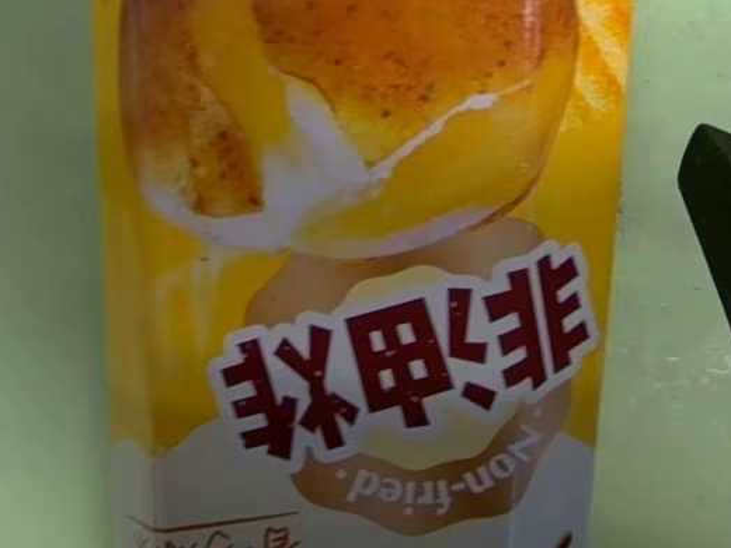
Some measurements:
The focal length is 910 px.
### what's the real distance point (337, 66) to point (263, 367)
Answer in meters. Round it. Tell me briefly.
About 0.03 m apart.

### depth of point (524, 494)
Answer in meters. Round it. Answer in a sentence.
I'd estimate 0.11 m.

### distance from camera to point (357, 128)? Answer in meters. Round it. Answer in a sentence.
Point (357, 128) sits about 0.09 m away.

